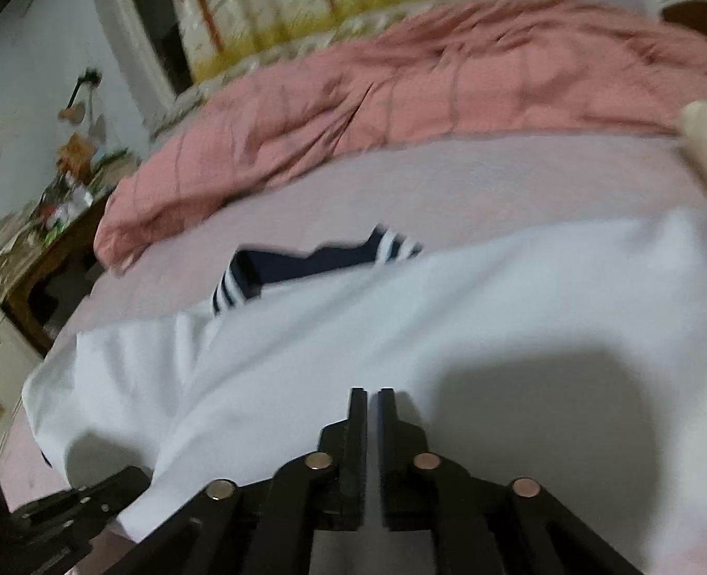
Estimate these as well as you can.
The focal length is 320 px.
What's the depth of pixel <360, 423> in this frame? -> About 9.5 cm
Which is closest to the camera between pixel <465, 121> and pixel <118, 457>? -> Pixel <118, 457>
distance camera pixel <301, 251> -> About 31.5 cm
Which object, pixel <135, 227> or pixel <462, 72>, has more distance to the camera? -> Pixel <135, 227>
